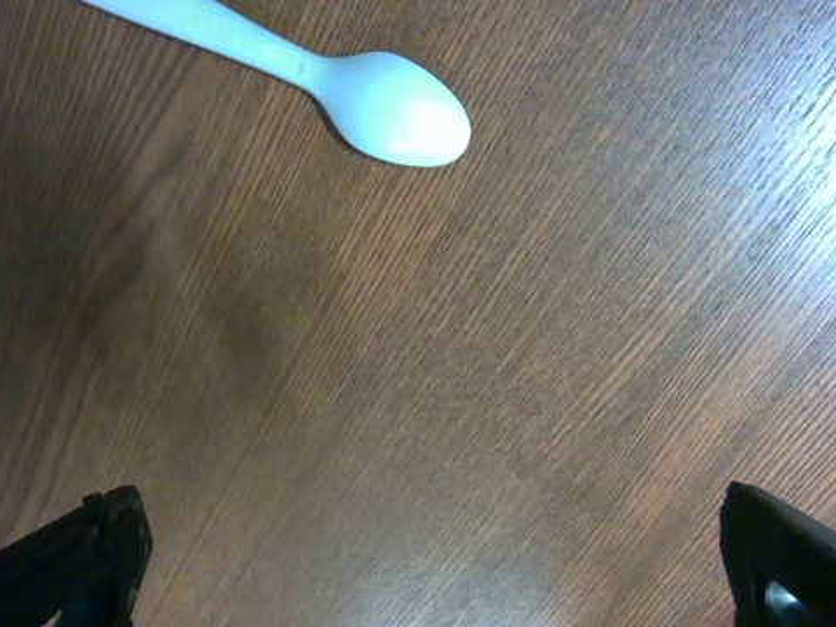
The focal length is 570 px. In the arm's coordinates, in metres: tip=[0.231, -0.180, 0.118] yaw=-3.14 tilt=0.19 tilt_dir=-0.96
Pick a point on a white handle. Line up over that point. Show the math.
White handle: pixel (272, 60)
Where the gripper would land: (458, 313)
Offset right in the picture ~ -0.067 m
Offset up in the picture ~ 0.091 m
Picture right, in the arm's axes = (cos(yaw), sin(yaw)) = (cos(-3.14), sin(-3.14)) = (-1.000, -0.002)
Picture up, in the arm's axes = (-sin(yaw), cos(yaw)) = (0.002, -1.000)
Move = offset right * picture right + offset up * picture up = -0.067 * (-1.000, -0.002) + 0.091 * (0.002, -1.000) = (0.067, -0.091) m
Target = tip + move = (0.231, -0.180) + (0.067, -0.091) = (0.298, -0.271) m
Length of the move = sqrt(0.067**2 + (-0.091)**2) = 0.113 m
Lined up before moving (within 0.02 m)? 0.113 >= 0.02, so no
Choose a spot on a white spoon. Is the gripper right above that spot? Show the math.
White spoon: pixel (396, 112)
Where the gripper would land: (458, 313)
Offset right in the picture ~ -0.023 m
Offset up in the picture ~ 0.073 m
Picture right, in the arm's axes = (cos(yaw), sin(yaw)) = (cos(-3.14), sin(-3.14)) = (-1.000, -0.002)
Picture up, in the arm's axes = (-sin(yaw), cos(yaw)) = (0.002, -1.000)
Move = offset right * picture right + offset up * picture up = -0.023 * (-1.000, -0.002) + 0.073 * (0.002, -1.000) = (0.023, -0.073) m
Target = tip + move = (0.231, -0.180) + (0.023, -0.073) = (0.254, -0.253) m
Length of the move = sqrt(0.023**2 + (-0.073)**2) = 0.077 m
Lined up (within 0.02 m)? 0.077 >= 0.02, so no
